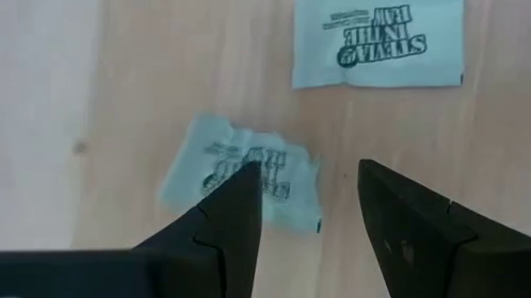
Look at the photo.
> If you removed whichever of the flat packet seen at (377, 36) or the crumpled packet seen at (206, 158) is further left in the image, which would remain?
The flat packet.
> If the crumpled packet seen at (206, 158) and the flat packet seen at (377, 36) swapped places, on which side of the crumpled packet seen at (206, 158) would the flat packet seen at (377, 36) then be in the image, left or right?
Left.
